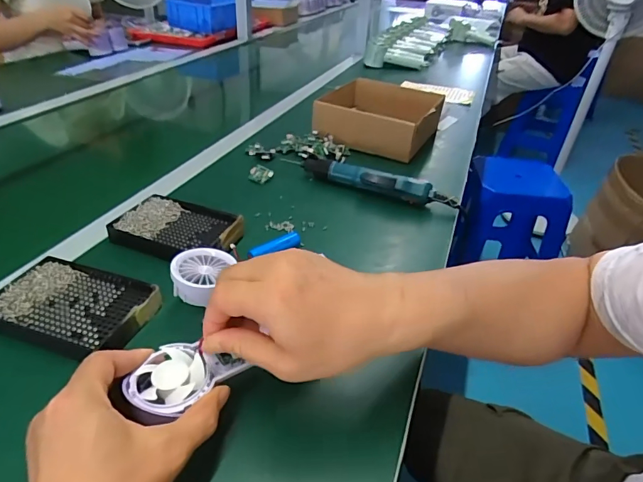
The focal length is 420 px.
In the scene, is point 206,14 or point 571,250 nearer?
point 206,14

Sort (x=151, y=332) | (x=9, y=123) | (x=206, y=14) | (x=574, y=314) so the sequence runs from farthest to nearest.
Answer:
(x=206, y=14) → (x=9, y=123) → (x=151, y=332) → (x=574, y=314)

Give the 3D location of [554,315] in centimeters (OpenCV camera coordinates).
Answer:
(19.5, 6.3, 35.8)

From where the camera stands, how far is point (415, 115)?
0.87m

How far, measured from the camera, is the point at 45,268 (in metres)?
0.42

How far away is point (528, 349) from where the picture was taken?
369 millimetres

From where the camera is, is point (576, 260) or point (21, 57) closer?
point (576, 260)

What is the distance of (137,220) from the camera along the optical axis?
50.7 cm

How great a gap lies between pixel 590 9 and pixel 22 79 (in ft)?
6.59

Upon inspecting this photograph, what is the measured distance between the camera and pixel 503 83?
244.2 cm

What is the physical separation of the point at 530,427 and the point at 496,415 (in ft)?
0.15

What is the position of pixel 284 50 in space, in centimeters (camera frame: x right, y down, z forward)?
(-16.4, -81.9, 181.8)

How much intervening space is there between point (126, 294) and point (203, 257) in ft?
0.28

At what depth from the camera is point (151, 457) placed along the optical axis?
23.8cm

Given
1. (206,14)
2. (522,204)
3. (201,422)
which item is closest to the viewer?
(201,422)

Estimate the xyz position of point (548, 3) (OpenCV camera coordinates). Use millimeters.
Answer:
(1194, -1253, 2278)

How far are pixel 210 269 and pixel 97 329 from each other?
4.43 inches

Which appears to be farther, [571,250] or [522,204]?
[571,250]

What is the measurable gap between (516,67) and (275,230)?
2.45m

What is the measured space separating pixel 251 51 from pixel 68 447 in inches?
64.70

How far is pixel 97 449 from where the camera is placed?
8.93 inches

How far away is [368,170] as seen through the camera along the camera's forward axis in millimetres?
628

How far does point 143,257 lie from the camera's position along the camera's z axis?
48.8 cm
